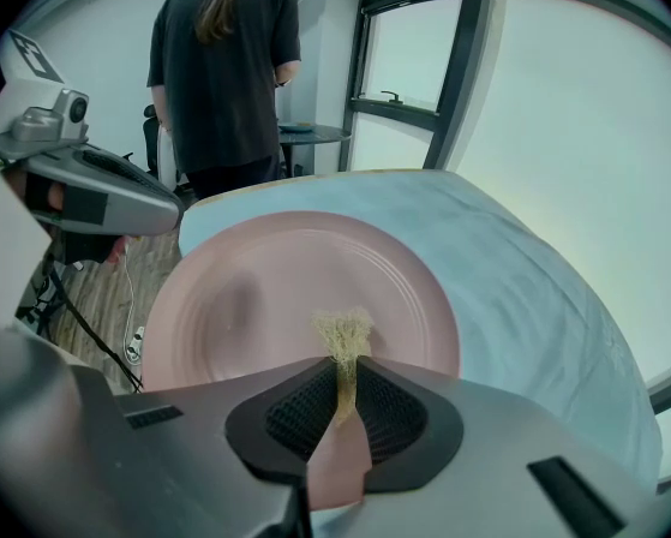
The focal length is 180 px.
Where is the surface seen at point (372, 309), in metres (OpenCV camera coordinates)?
(0.035, 0.038, 0.166)

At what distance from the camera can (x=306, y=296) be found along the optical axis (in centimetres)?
17.3

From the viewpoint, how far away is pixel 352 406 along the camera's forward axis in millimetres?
107

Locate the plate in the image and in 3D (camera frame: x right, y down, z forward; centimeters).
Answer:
(264, 300), at (-6.7, 3.0, 16.5)

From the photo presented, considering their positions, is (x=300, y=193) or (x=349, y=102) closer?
(x=300, y=193)

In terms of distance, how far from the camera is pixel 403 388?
0.06 meters

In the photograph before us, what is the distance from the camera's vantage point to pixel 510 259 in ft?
0.79

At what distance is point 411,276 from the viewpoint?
0.582ft

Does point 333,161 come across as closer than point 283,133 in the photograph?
No

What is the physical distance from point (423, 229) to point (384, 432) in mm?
269

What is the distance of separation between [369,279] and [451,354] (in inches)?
4.12

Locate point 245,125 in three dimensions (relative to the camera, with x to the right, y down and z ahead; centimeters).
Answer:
(-26.7, -41.2, 41.6)

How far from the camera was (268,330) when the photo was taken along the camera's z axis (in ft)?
0.48

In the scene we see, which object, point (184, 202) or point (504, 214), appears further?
point (184, 202)

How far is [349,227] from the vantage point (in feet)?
0.69

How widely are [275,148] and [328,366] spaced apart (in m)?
0.68

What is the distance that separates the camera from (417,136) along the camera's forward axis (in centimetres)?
83.5

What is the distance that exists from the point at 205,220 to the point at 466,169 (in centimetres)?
106.1
